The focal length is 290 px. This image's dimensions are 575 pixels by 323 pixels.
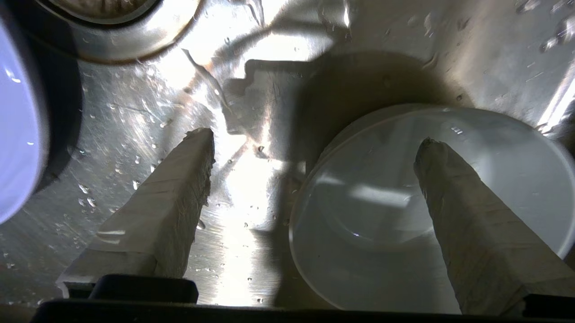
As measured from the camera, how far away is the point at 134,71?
0.524ft

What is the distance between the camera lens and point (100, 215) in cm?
20.3

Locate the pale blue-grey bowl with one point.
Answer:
(404, 216)

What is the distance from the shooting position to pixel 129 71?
0.160m

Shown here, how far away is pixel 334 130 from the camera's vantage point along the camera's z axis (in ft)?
0.561

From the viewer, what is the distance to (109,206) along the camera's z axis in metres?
0.199

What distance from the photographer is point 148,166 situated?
0.185 meters
